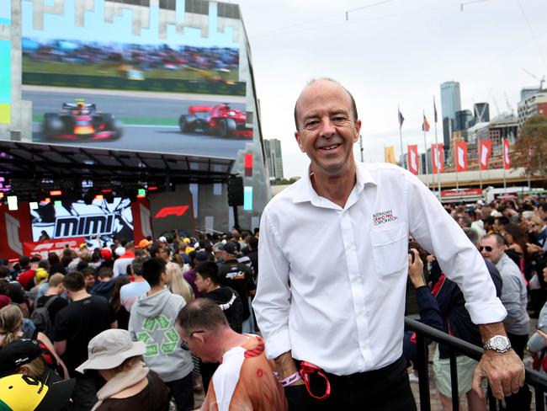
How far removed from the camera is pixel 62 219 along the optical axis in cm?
2197

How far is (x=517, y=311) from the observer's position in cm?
418

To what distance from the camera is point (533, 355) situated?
351cm

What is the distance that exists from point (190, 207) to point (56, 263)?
16.3m

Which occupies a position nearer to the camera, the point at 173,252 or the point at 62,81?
the point at 173,252

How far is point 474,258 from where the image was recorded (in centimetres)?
150

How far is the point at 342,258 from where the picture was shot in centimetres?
161

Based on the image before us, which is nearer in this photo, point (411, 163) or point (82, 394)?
point (82, 394)

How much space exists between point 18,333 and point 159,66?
1594 centimetres

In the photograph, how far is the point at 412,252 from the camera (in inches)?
95.8

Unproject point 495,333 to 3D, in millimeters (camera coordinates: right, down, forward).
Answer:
(769, 442, 1433)

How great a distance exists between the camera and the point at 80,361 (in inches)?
167

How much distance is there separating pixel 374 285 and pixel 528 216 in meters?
10.4

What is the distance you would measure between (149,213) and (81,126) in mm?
8540

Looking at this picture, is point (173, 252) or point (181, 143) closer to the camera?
point (173, 252)

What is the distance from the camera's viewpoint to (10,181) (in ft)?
66.4

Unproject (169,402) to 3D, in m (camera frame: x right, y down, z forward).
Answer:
(-0.73, 1.39, 2.91)

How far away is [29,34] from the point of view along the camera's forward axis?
16.2 m

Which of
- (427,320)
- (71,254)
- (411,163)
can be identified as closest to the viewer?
(427,320)

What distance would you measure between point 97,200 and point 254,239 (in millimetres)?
16790

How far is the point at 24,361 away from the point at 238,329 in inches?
90.1

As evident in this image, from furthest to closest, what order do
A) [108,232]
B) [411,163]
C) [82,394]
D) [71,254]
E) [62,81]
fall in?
[411,163], [108,232], [62,81], [71,254], [82,394]

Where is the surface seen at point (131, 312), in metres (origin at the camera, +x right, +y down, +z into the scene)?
(-1.42, 1.08, 4.15)
